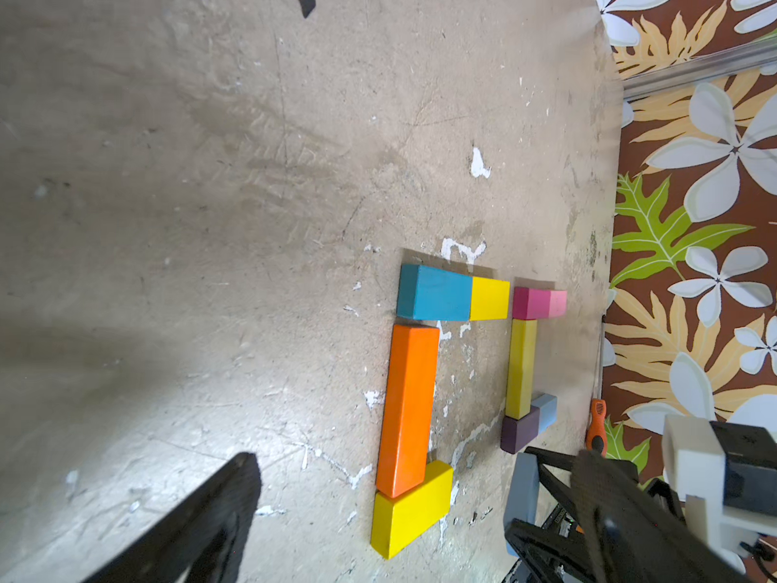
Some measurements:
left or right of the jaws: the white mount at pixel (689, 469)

Right.

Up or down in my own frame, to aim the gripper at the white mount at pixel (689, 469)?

Down.

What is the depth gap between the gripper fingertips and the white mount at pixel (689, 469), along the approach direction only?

4.8 cm forward.

